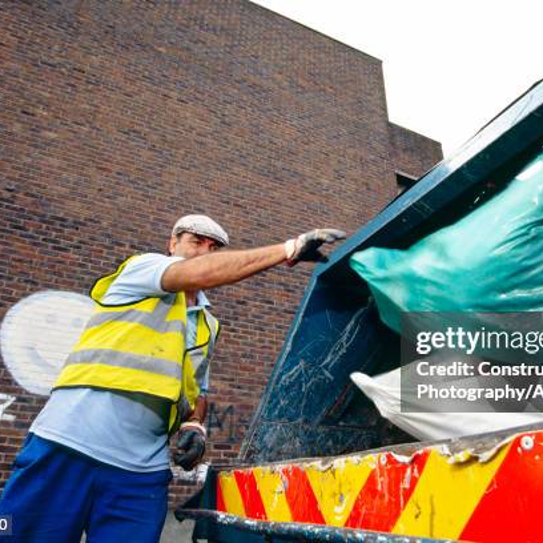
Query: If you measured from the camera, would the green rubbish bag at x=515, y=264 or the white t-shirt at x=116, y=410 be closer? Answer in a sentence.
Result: Of the green rubbish bag at x=515, y=264 and the white t-shirt at x=116, y=410, the lower depth value goes to the green rubbish bag.
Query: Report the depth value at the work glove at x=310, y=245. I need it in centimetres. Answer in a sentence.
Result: In this image, the depth of the work glove at x=310, y=245 is roughly 176.8 cm.
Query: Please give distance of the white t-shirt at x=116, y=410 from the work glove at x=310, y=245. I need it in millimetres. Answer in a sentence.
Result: The work glove at x=310, y=245 lies at a distance from the white t-shirt at x=116, y=410 of about 781 mm.
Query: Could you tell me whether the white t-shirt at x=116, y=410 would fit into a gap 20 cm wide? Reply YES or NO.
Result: NO.
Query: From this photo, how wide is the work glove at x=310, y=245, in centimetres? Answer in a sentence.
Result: A gripper closing on the work glove at x=310, y=245 needs an opening of about 9.8 cm.
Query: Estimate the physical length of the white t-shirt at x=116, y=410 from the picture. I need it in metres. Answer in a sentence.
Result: Along its longest axis, the white t-shirt at x=116, y=410 measures 0.653 m.
